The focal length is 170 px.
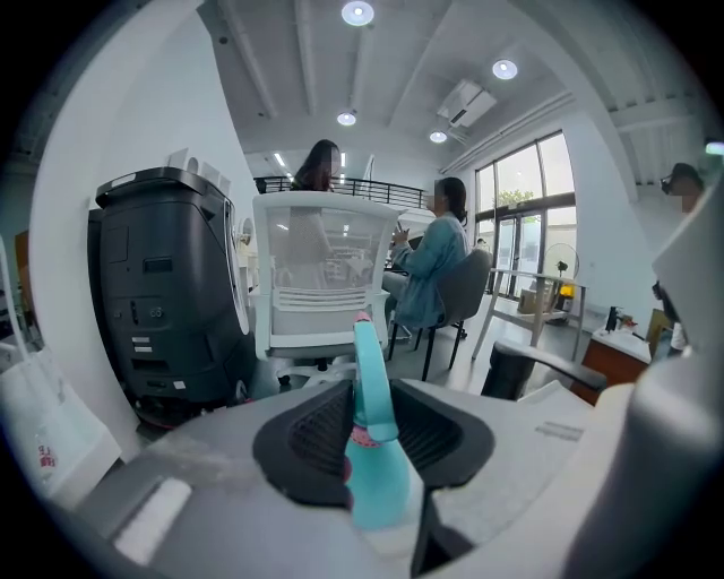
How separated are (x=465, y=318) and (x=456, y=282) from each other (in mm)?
306

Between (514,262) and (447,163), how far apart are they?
4.295 metres

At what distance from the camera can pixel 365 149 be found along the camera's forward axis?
461.4 cm

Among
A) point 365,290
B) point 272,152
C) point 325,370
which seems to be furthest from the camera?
point 272,152

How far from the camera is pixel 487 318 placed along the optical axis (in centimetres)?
112.2

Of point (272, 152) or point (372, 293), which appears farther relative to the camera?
point (272, 152)

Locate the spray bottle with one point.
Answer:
[378,474]

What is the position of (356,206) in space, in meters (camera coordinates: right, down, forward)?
(-0.029, -0.250, 0.454)

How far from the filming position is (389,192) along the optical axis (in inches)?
205.88

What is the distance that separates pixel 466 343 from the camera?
1.500 m

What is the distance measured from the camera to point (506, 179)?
3.396 metres

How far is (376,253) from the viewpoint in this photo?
582mm

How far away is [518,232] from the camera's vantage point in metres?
3.326

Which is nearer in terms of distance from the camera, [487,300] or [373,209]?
[373,209]

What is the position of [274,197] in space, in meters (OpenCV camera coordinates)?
(-0.247, -0.258, 0.386)

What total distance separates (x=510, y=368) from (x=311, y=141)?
694.5cm

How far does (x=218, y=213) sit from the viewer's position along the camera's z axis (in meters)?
0.551

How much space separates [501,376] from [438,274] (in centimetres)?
70.1
